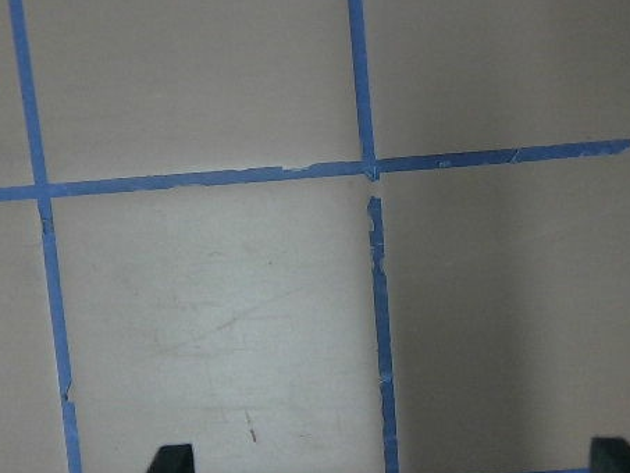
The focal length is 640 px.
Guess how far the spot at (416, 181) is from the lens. 46.1 cm
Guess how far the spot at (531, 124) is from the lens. 45.1 cm
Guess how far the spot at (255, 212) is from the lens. 47.1 cm
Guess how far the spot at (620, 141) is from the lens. 44.8 cm
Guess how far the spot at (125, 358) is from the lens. 49.0 cm
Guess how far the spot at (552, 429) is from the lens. 47.6 cm
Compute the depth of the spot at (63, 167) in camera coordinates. 47.5 cm
